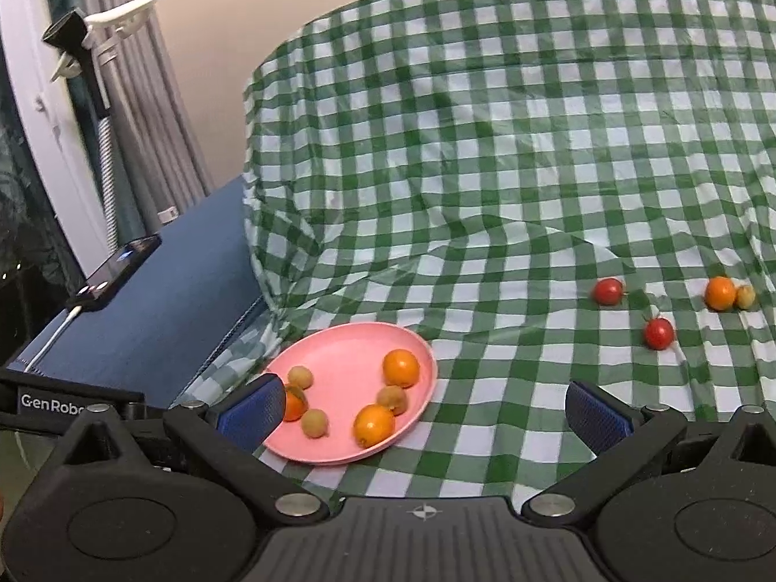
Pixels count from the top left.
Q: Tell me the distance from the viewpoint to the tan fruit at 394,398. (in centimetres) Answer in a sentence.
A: The camera sees the tan fruit at 394,398 at a depth of 38.5 centimetres.
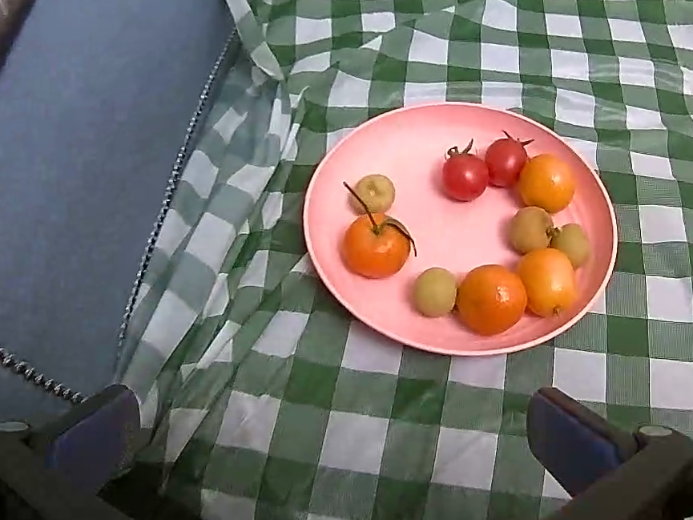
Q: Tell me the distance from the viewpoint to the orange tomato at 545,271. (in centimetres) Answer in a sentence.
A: The camera sees the orange tomato at 545,271 at a depth of 32.4 centimetres.
